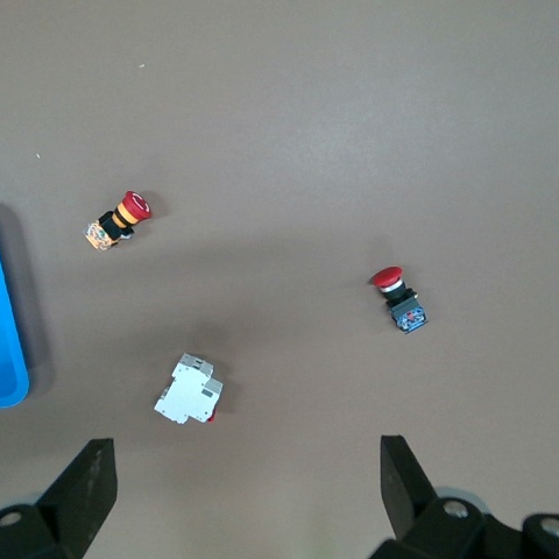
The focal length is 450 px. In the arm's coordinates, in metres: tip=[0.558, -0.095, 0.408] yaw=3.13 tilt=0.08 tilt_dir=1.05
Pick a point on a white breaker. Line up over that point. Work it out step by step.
White breaker: pixel (193, 395)
Where the gripper would land: (278, 268)
Error right in the image ≈ -0.107 m
Error up in the image ≈ -0.155 m
Image right, in the arm's axes = (cos(yaw), sin(yaw)) = (cos(3.13), sin(3.13)) = (-1.000, 0.012)
Image up, in the arm's axes = (-sin(yaw), cos(yaw)) = (-0.012, -1.000)
Move = error right × image right + error up × image up = -0.107 × (-1.000, 0.012) + (-0.155) × (-0.012, -1.000) = (0.109, 0.154) m
Target = tip + move = (0.558, -0.095) + (0.109, 0.154) = (0.667, 0.059) m
Distance to move = √(0.109² + 0.154²) = 0.189 m
Already lined up (within 0.02 m)? 0.189 ≥ 0.02, so no
